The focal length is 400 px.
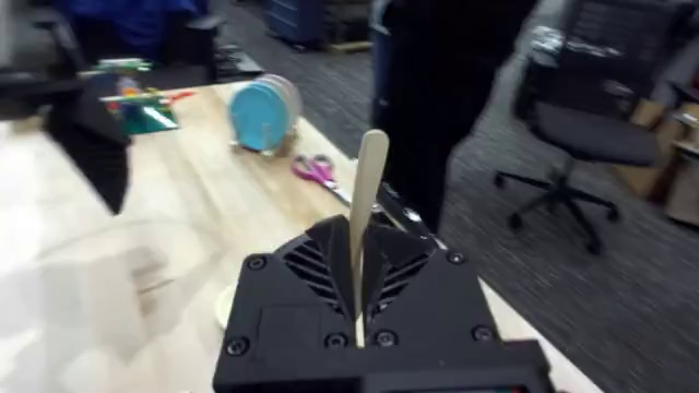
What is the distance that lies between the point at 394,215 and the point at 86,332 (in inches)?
15.71

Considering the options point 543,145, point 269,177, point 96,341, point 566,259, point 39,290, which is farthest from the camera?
point 543,145

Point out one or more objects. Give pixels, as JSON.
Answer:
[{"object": "spoon", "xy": [366, 207]}]

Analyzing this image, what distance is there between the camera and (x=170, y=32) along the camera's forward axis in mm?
1835

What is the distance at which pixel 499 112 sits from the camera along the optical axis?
3.265 metres

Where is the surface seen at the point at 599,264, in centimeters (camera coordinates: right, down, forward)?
(119.9, 36.5, 195.2)

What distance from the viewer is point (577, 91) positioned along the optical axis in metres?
2.067

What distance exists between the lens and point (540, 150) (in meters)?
2.824

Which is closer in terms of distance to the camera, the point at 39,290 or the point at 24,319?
the point at 24,319

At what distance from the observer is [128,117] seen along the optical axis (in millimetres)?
798

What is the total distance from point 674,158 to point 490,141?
104.5cm

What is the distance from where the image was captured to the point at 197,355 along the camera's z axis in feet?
1.387

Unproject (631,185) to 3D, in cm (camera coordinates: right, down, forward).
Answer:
(179.3, -3.4, 257.3)

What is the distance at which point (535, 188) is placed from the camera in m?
2.427

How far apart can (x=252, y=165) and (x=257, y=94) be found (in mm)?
127

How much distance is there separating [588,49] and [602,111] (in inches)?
13.43

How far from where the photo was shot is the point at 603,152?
5.565 ft
